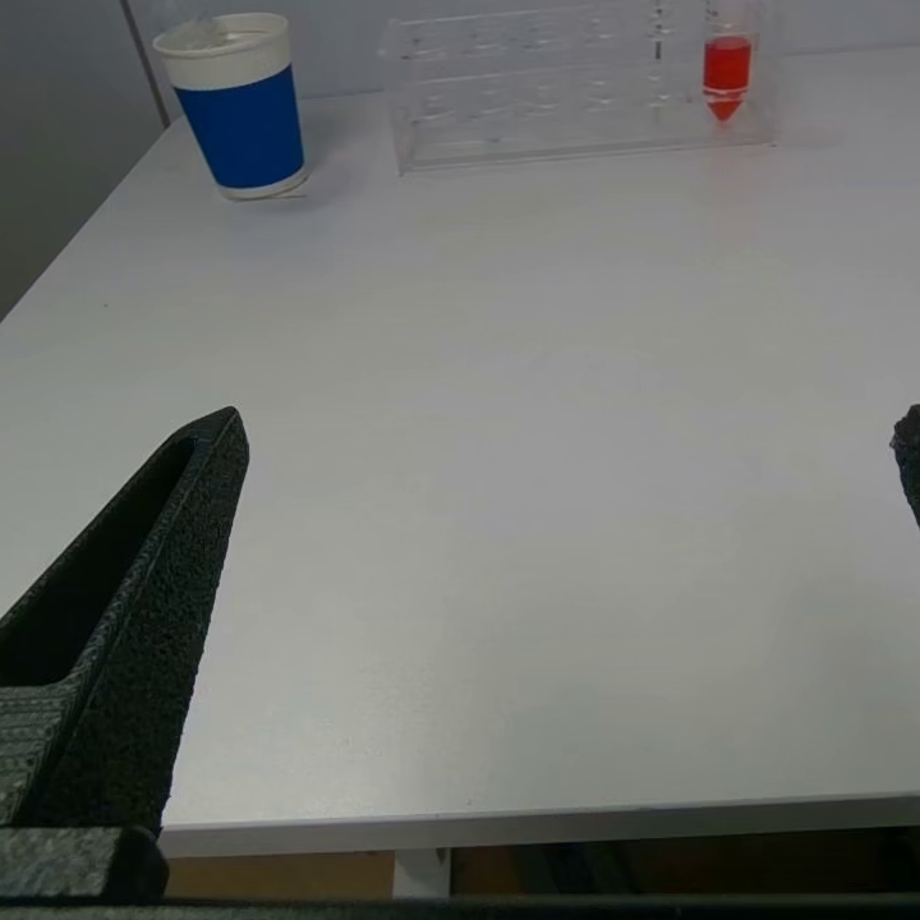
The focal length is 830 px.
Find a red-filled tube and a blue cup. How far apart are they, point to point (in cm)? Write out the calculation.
Red-filled tube: pixel (726, 69), depth ≈ 50.3 cm
Blue cup: pixel (242, 107), depth ≈ 48.8 cm
Gap in the image plane ≈ 29.4 cm
Depth gap = 50.3 − 48.8 = 1.5 cm
Straight-line distance = √(gap in the image plane² + depth gap²) = √(29.4² + 1.5²) = 29.4 cm
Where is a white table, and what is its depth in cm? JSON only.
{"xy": [519, 423], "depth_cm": 33.6}
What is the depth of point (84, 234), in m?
0.52
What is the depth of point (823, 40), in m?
0.66
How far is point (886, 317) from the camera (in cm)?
37.1
